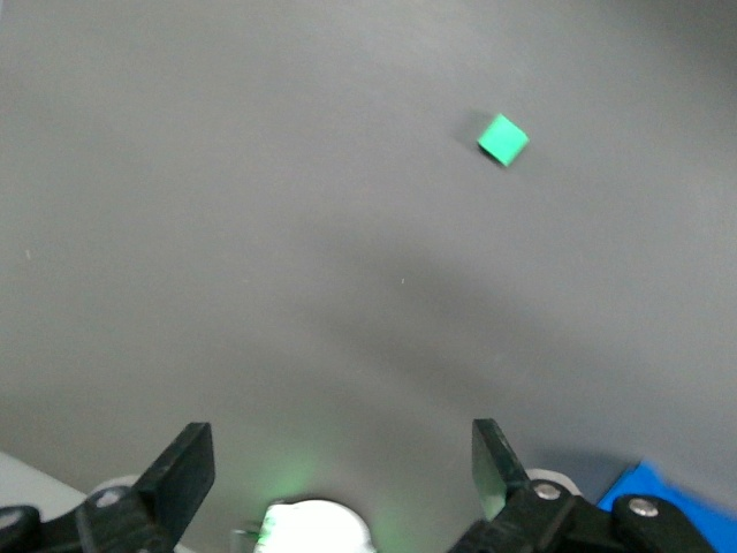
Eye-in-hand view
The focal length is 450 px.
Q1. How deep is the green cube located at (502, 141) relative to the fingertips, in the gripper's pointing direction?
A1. Approximately 33.9 centimeters

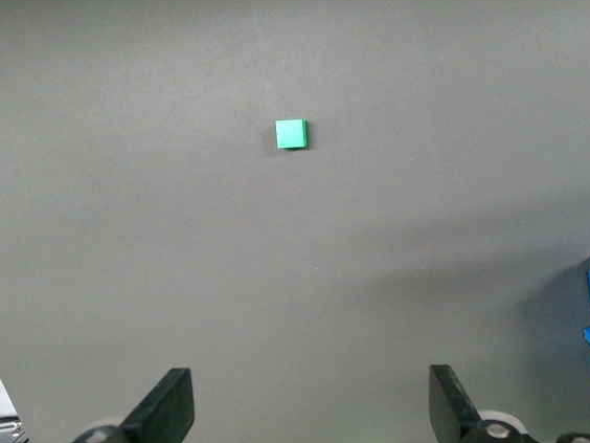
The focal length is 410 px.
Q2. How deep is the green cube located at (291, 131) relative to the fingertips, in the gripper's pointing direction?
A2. Approximately 40.2 centimeters

